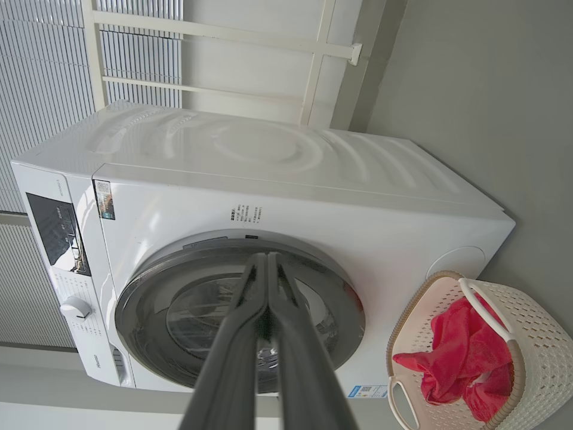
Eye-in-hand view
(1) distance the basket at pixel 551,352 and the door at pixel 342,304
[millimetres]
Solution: Taking depth into account, the basket at pixel 551,352 and the door at pixel 342,304 are 258 mm apart.
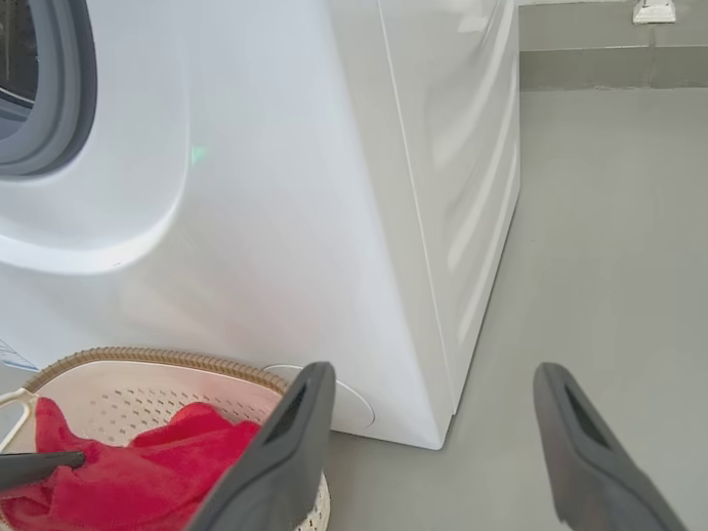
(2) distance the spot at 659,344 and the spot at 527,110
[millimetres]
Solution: Taking depth into account, the spot at 659,344 and the spot at 527,110 are 507 mm apart.
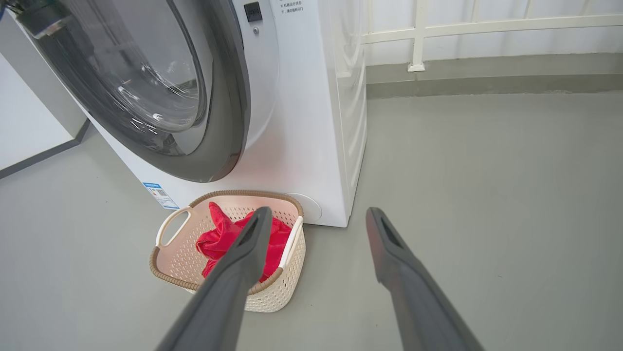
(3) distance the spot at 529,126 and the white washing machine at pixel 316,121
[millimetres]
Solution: Taking depth into account, the spot at 529,126 and the white washing machine at pixel 316,121 are 749 mm apart.
